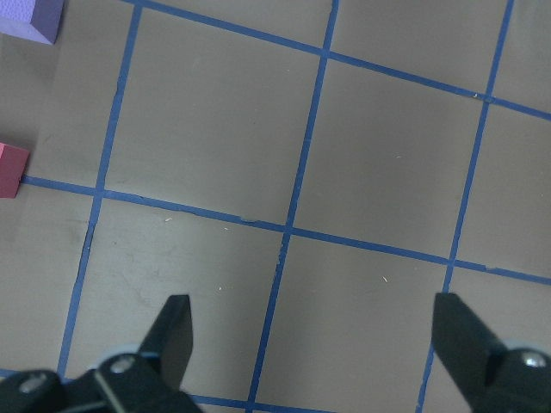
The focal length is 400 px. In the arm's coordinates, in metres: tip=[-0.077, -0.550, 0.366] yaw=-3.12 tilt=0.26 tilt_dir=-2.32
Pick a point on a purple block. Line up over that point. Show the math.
Purple block: at (27, 19)
Spot straight below the gripper: (246, 231)
Error right in the picture ≈ -0.231 m
Error up in the picture ≈ 0.233 m
Picture right, in the arm's axes = (cos(yaw), sin(yaw)) = (cos(-3.12), sin(-3.12)) = (-1.000, -0.022)
Picture up, in the arm's axes = (-sin(yaw), cos(yaw)) = (0.022, -1.000)
Move = error right · picture right + error up · picture up = -0.231 · (-1.000, -0.022) + 0.233 · (0.022, -1.000) = (0.236, -0.228) m
Goal = tip + move = (-0.077, -0.550) + (0.236, -0.228) = (0.159, -0.778) m
Distance to move = √(0.236² + (-0.228)²) = 0.328 m
Lined up already (within 0.02 m)? 0.328 ≥ 0.02, so no
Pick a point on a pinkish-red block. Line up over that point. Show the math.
Pinkish-red block: at (14, 157)
Spot straight below the gripper: (246, 231)
Error right in the picture ≈ -0.258 m
Error up in the picture ≈ 0.091 m
Picture right, in the arm's axes = (cos(yaw), sin(yaw)) = (cos(-3.12), sin(-3.12)) = (-1.000, -0.022)
Picture up, in the arm's axes = (-sin(yaw), cos(yaw)) = (0.022, -1.000)
Move = error right · picture right + error up · picture up = -0.258 · (-1.000, -0.022) + 0.091 · (0.022, -1.000) = (0.260, -0.085) m
Goal = tip + move = (-0.077, -0.550) + (0.260, -0.085) = (0.183, -0.635) m
Distance to move = √(0.260² + (-0.085)²) = 0.274 m
Lined up already (within 0.02 m)? 0.274 ≥ 0.02, so no
